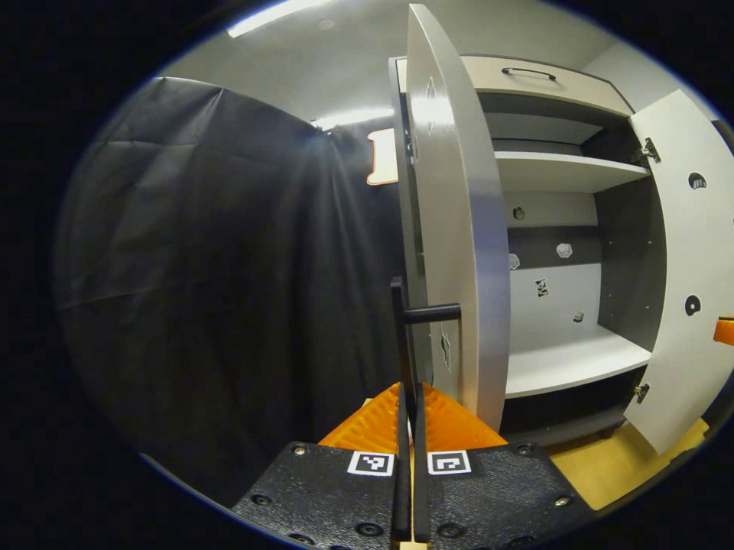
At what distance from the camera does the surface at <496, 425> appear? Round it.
0.09 m.
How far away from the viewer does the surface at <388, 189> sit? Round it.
1.03 m.
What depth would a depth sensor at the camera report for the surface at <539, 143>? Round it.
0.46 m.
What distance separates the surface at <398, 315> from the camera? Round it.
0.12 m.
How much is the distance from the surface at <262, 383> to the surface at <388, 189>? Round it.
0.97 m.
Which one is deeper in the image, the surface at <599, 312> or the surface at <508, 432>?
The surface at <599, 312>.
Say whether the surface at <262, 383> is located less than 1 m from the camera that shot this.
Yep.
